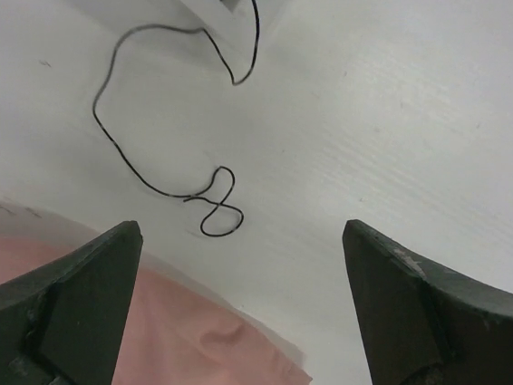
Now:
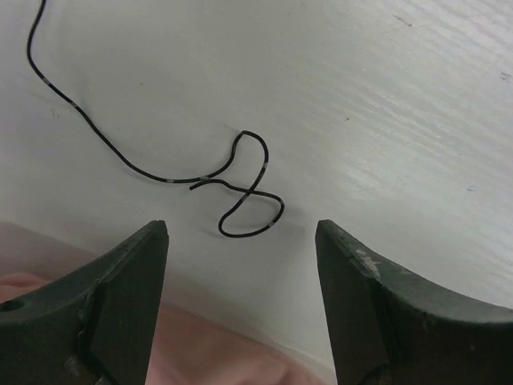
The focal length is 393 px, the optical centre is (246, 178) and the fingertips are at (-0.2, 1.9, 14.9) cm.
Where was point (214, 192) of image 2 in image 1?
[198, 205]
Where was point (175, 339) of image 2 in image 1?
[163, 297]
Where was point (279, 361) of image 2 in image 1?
[235, 319]
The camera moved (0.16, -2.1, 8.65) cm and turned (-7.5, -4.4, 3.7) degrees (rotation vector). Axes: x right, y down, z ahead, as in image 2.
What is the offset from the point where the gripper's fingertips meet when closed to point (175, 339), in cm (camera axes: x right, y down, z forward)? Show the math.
Match in image 1: (163, 297)
Lens distortion: small
With the camera's turn undone = (163, 297) rotated by (7.5, 4.4, -3.7) degrees = (202, 245)
Shift in y = 245 - 339 = -94 px
Pixels from centre = 245 - 178 = 67 px
Depth = (focal length * move down - pixels from centre * move ahead) / shift = (393 * (-2.1) - 67 * 8.65) / (-94) = (-825.3 - 579.55) / (-94) = -1404.85 / (-94) = 14.9 cm
Right of the camera = (x - centre x) * depth / focal length = (175 - 246) * 14.9 / 393 = -2.7 cm
Down from the camera = (y - centre y) * depth / focal length = (339 - 178) * 14.9 / 393 = 6.1 cm
From the fingertips = (right, down, depth) - fingertips = (-2.7, 6.1, 14.9) - (-0.2, 1.9, 14.9) = (-2.5, 4.2, 0.0) cm
Would closing now pinch that exact spot? no
